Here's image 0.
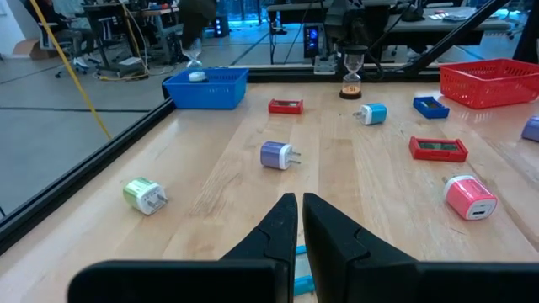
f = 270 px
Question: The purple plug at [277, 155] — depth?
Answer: Approximately 34.5 centimeters

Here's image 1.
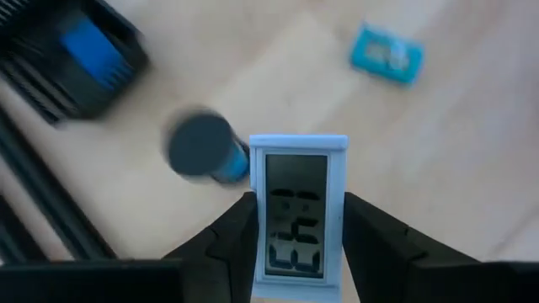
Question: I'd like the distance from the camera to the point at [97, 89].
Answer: Approximately 27.3 centimeters

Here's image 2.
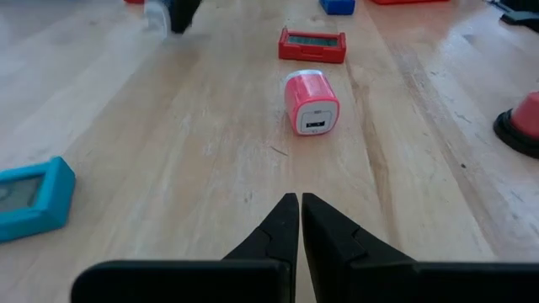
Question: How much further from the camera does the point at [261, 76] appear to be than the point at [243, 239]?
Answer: Approximately 10.7 centimeters

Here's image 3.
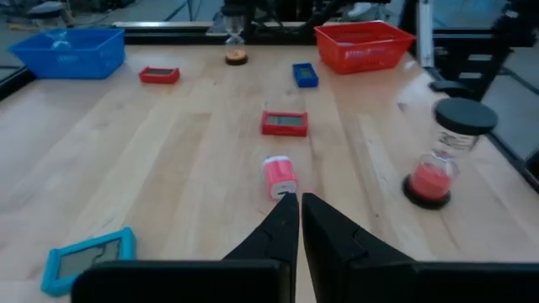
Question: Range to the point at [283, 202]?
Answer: Approximately 9.6 centimeters

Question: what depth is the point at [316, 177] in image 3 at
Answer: Approximately 30.2 centimeters

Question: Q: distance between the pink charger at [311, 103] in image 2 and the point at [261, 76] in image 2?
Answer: Approximately 8.8 centimeters

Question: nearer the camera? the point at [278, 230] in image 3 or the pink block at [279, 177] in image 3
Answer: The point at [278, 230] in image 3

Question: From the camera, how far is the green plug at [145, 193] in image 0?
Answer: Approximately 28.7 centimeters

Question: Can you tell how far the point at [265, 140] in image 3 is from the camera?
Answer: Approximately 35.3 centimeters

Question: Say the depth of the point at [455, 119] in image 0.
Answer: Approximately 45.4 centimeters

